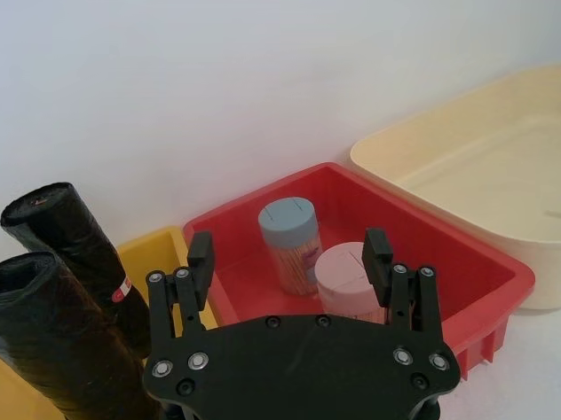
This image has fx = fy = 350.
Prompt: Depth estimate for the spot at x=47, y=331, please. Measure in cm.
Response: 15.8

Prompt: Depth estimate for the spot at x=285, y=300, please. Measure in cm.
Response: 33.7

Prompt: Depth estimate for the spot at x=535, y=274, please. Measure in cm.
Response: 24.3

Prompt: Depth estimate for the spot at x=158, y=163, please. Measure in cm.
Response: 33.2

